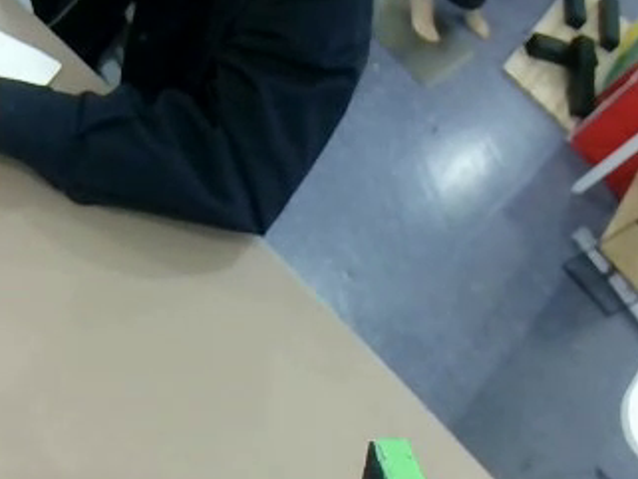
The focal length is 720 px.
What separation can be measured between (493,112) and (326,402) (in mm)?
1702

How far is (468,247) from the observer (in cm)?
195.8

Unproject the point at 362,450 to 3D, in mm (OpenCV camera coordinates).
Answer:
(44, 198, 668)

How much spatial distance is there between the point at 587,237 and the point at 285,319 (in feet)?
5.389

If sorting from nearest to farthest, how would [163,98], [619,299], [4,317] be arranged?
[4,317] → [163,98] → [619,299]

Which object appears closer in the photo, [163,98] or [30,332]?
[30,332]

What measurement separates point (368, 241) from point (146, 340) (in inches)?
49.44

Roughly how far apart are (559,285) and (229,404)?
158.6cm

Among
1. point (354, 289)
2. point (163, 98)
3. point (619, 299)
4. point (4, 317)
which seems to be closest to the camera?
point (4, 317)

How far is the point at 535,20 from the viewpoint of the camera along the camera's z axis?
2.472 m

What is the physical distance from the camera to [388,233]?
1.887 meters

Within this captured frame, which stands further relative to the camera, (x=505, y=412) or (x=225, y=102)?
(x=505, y=412)

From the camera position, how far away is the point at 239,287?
2.266ft

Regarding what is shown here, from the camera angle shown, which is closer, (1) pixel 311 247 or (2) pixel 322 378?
(2) pixel 322 378

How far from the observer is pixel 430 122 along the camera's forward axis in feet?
6.857

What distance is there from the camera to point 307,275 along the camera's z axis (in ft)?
5.773

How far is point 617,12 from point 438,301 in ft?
4.926

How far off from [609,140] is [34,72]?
1.873 m

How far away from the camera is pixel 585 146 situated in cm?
222.0

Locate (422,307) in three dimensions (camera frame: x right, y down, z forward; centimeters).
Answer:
(26.5, 16.9, 183.3)

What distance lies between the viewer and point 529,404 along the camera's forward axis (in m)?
1.835

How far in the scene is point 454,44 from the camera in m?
2.257

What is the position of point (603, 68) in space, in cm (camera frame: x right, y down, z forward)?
(102.7, -61.4, 242.4)
